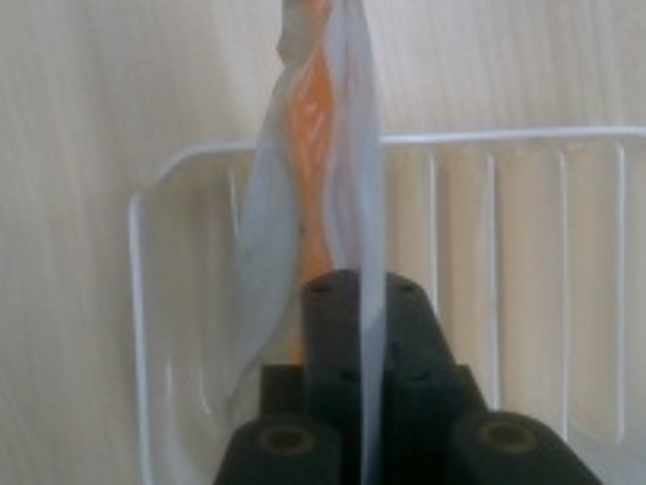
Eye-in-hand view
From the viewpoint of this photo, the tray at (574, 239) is 327 mm away.
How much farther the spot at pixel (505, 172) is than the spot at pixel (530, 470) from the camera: 257 mm.
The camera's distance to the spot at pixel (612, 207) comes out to 319 mm.
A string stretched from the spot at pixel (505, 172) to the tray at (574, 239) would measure 46 mm.
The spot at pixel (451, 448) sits 71 mm from the camera.
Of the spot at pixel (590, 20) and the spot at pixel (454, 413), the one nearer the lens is the spot at pixel (454, 413).
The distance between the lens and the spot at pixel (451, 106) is 340 mm.
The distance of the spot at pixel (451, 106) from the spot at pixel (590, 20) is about 80 mm.
